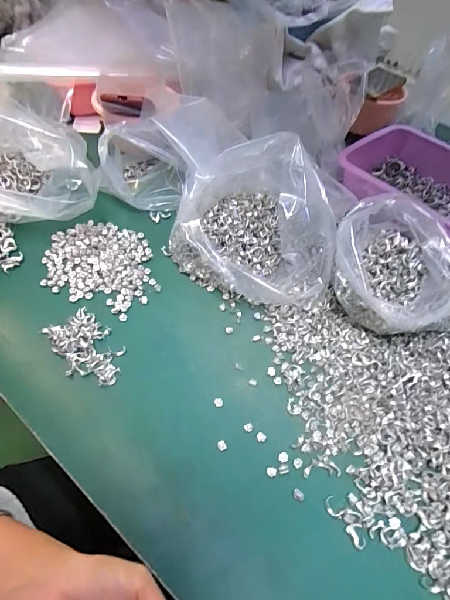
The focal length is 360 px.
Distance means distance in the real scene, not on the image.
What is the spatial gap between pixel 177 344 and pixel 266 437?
14.8 centimetres

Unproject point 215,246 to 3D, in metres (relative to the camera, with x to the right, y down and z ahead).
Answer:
(-0.012, -0.073, 0.497)

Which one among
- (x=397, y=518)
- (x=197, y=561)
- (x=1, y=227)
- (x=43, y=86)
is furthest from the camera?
(x=43, y=86)

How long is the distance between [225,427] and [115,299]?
214 millimetres

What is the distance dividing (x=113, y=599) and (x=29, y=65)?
760 millimetres

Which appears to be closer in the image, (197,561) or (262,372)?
(197,561)

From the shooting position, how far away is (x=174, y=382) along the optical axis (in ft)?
1.35

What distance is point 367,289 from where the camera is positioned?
43.5cm

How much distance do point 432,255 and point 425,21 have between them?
1.76 m

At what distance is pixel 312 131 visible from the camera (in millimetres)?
636

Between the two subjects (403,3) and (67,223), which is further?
(403,3)

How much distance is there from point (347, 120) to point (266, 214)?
25.1 centimetres

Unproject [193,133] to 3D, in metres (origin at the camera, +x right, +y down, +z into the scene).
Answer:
(-0.056, -0.290, 0.635)

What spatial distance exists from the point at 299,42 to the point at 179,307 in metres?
0.63

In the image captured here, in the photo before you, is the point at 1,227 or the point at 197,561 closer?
the point at 197,561

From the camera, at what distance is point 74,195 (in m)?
0.46

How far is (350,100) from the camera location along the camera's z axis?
2.063 ft

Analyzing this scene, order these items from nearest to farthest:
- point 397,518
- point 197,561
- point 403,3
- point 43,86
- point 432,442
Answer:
1. point 197,561
2. point 397,518
3. point 432,442
4. point 43,86
5. point 403,3

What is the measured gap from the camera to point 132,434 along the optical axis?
0.37m

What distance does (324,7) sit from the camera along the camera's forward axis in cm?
72.3

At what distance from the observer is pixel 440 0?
1.51 m

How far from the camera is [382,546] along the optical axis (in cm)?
32.8

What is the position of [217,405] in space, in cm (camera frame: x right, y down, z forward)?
(-0.8, 11.5, 39.9)
